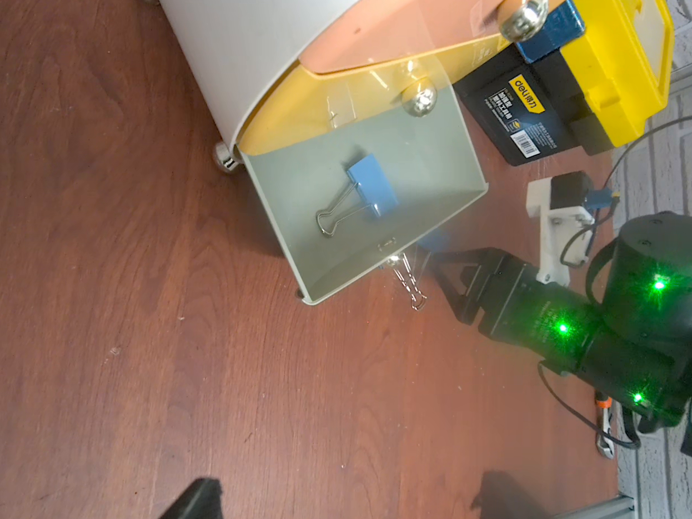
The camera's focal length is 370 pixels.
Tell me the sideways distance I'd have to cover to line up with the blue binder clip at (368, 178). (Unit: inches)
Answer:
0.5 right
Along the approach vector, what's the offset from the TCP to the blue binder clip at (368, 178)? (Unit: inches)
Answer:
11.3
